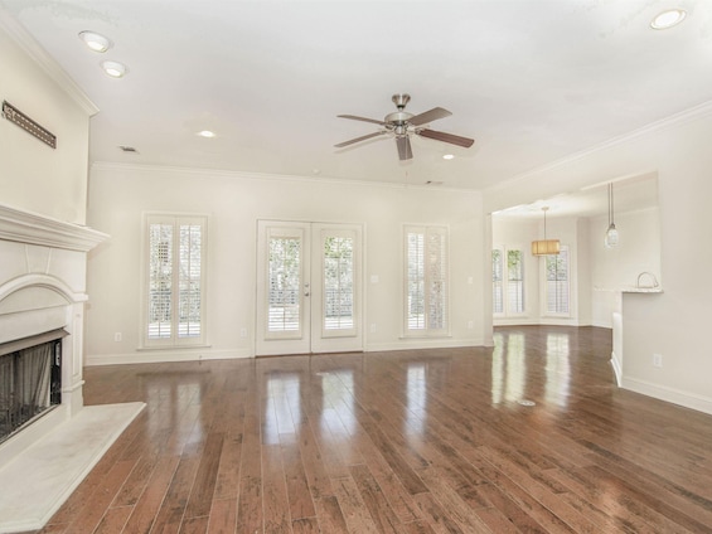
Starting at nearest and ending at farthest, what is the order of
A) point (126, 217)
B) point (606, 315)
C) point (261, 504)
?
point (261, 504) → point (126, 217) → point (606, 315)

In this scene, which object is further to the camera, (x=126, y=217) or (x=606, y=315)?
(x=606, y=315)

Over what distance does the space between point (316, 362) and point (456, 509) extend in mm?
3692

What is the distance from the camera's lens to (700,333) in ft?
11.5

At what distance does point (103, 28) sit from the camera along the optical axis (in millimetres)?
2494

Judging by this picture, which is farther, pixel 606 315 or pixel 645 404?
pixel 606 315

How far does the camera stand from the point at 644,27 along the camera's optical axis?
240 cm

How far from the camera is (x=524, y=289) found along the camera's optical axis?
978 centimetres

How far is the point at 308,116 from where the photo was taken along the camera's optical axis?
149 inches

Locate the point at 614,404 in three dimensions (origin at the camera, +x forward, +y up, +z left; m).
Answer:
(3.62, -1.34, -2.50)

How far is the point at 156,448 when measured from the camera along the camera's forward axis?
2.75 meters

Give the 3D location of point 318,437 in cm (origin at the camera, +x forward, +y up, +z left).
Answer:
(292, -132, 29)

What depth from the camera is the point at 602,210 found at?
8655 millimetres

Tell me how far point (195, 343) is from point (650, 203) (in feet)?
29.3

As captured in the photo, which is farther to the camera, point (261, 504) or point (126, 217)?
point (126, 217)

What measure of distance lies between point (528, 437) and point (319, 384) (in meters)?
2.30

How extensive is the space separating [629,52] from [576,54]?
0.36m

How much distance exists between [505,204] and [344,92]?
408 cm

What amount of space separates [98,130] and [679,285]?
20.6 ft

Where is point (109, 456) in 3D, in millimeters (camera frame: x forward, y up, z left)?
(2642, -1312, 1707)

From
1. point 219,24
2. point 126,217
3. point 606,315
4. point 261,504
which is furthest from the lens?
point 606,315

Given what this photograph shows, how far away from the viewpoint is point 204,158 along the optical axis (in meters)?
5.18

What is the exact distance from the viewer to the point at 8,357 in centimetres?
267
